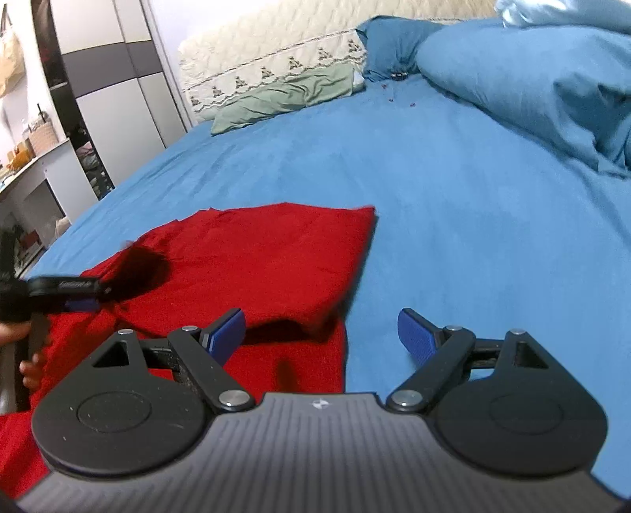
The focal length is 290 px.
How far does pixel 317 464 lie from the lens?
0.040 m

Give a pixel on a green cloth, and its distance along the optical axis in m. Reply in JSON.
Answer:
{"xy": [288, 96], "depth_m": 1.002}

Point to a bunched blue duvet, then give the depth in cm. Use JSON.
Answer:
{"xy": [531, 78], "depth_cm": 24.1}

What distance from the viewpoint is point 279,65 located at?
4.238 feet

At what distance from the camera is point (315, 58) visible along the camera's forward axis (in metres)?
1.237

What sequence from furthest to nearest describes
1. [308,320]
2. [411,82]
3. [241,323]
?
[411,82] > [308,320] > [241,323]

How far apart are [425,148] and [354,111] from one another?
1.319 feet

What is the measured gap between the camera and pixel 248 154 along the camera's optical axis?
636mm

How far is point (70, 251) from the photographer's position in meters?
0.521

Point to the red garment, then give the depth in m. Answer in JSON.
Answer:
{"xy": [256, 255], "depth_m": 0.245}

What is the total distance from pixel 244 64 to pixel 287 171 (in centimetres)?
128.6

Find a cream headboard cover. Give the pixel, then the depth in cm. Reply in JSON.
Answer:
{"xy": [276, 58], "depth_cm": 127.4}

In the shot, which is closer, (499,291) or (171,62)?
(499,291)

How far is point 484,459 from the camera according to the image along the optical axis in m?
0.036

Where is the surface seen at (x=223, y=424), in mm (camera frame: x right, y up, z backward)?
(-19, -34, -49)

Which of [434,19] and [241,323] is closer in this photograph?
[241,323]

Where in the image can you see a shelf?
[30,165]

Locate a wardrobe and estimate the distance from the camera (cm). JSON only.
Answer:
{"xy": [111, 78], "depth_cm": 105.2}

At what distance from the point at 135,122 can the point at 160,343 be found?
1709 mm

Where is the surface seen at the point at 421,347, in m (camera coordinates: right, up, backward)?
(0.038, -0.036, -0.100)

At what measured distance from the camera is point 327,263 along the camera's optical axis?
0.694 feet

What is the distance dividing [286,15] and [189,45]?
24.98 inches

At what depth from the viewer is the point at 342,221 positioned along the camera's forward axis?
25.5 centimetres
